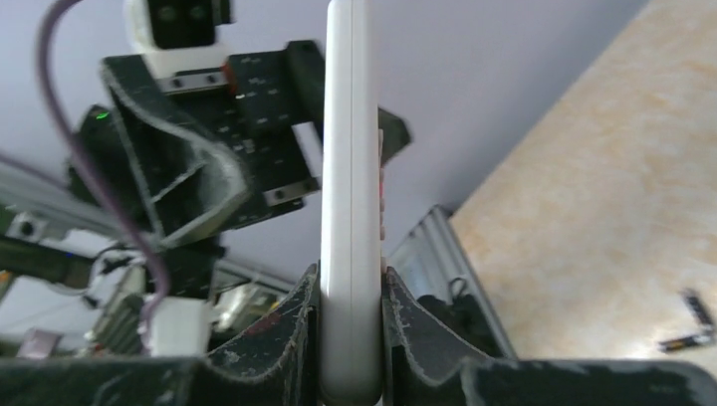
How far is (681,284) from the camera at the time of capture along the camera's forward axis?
411 millimetres

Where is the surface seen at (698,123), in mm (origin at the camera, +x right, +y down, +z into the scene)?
(370, -86, 458)

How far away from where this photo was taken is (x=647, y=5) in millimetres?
577

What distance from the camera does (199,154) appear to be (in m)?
0.193

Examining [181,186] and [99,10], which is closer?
[181,186]

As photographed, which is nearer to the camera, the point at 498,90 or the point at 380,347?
the point at 380,347

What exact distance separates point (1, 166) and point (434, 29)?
660mm

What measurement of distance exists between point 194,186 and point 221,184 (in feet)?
0.101

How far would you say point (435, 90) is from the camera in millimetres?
668

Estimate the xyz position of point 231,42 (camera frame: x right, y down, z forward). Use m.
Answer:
(-0.172, -0.217, 0.589)

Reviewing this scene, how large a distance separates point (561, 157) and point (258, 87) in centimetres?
48.3

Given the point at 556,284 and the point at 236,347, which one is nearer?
the point at 236,347

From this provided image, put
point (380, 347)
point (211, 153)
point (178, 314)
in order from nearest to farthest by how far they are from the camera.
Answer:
point (380, 347)
point (211, 153)
point (178, 314)

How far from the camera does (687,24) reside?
0.516m

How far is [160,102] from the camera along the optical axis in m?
0.212

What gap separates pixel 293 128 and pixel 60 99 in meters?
0.487

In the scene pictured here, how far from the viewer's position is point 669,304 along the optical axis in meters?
0.413

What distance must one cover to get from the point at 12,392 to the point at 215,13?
0.912ft

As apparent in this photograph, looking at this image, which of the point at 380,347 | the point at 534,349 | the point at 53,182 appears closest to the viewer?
the point at 380,347

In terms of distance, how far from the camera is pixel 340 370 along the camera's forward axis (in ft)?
0.337

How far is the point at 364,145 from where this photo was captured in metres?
0.127

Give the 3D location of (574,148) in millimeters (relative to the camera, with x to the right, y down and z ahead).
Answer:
(297, -75, 587)

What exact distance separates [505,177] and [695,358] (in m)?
0.360
